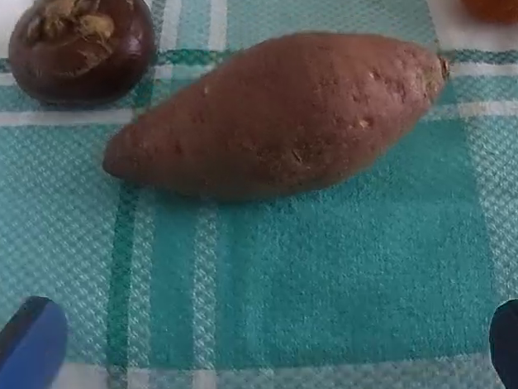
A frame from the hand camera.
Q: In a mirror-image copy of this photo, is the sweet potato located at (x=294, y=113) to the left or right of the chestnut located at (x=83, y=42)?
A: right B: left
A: B
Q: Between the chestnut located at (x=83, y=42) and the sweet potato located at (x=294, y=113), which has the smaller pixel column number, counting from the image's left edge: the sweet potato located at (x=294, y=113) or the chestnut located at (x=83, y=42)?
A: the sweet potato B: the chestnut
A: B
